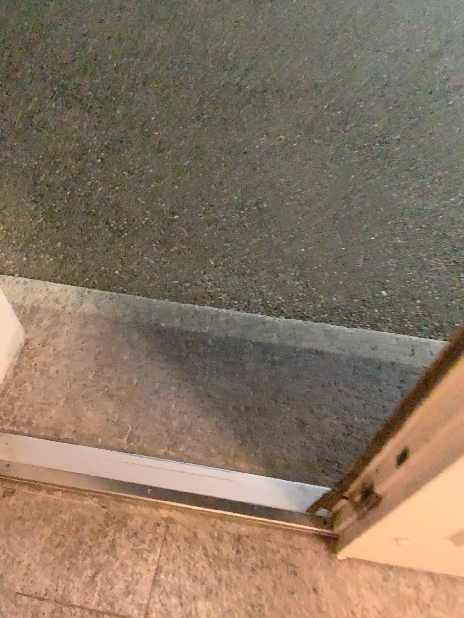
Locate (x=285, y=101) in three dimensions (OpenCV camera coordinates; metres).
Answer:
(0.25, -0.92, 2.36)

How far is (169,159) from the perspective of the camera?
6.78 ft

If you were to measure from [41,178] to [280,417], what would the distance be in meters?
1.32

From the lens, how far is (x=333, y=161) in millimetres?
2137

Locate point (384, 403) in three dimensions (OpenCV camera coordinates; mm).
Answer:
(397, 260, 1333)

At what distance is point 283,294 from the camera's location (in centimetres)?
172

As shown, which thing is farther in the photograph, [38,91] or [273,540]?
[38,91]

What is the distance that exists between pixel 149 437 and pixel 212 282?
24.5 inches

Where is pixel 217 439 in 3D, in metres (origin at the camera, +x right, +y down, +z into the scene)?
(-0.03, 0.33, 1.26)

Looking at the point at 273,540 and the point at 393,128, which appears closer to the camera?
the point at 273,540

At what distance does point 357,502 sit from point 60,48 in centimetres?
242

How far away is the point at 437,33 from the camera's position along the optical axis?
9.32 ft

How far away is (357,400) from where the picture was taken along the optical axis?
134 centimetres

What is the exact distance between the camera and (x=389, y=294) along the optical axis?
68.6 inches

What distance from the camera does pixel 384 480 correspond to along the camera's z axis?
0.81 m

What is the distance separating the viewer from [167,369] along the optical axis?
1374 millimetres

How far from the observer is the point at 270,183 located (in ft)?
6.64

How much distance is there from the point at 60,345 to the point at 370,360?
0.85 metres

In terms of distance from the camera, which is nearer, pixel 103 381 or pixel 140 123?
pixel 103 381

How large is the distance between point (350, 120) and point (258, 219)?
0.79 m

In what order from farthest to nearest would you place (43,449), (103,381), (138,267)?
(138,267)
(103,381)
(43,449)

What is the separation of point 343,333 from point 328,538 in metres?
0.56

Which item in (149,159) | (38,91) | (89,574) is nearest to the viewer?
(89,574)
